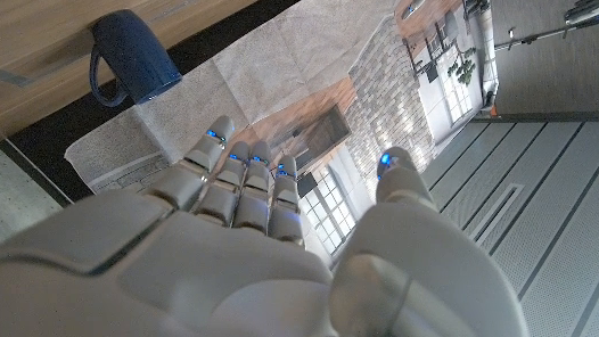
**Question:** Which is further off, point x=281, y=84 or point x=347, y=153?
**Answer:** Point x=347, y=153

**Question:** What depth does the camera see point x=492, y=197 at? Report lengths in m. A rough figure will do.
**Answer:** Approx. 1.7 meters

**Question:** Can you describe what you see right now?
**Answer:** I see my pale robotic hand with blue lights on its fingers, reaching over a printed picture of a building with brickwork and windows, with a dark blue mug at the upper left.

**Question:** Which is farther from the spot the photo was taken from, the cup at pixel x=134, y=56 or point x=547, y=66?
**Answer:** Point x=547, y=66

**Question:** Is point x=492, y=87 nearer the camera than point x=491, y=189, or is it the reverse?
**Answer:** Point x=492, y=87

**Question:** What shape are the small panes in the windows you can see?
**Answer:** The panes are rectangular.

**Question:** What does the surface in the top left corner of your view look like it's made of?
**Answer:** It looks like light brown wood.

